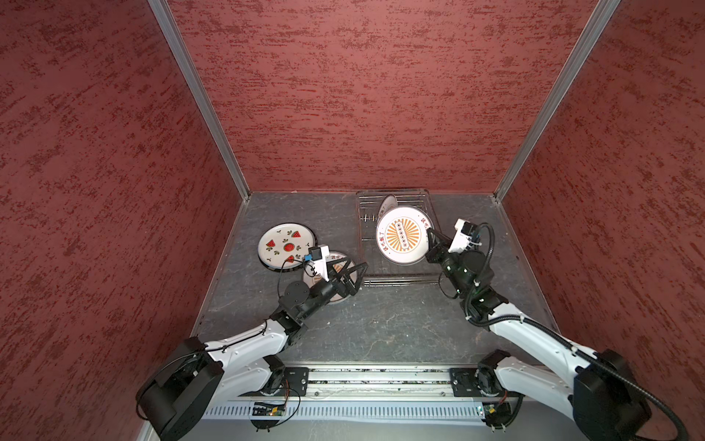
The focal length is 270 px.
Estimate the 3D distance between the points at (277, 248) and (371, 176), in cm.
51.5
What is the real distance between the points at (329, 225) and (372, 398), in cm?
63.2
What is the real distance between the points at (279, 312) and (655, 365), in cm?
88.5
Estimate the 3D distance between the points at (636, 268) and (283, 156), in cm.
117.6
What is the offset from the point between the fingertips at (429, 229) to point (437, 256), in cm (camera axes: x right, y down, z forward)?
0.0, 6.9, -7.8
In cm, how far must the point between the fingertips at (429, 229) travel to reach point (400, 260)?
13.0
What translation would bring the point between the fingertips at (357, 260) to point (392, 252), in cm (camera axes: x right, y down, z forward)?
10.8, -1.5, 7.2
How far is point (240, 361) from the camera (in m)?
0.504
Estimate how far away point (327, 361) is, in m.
0.794
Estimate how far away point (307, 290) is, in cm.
60.8
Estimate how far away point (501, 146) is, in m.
1.096
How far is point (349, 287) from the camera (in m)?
0.667
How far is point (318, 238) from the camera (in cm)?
107.8
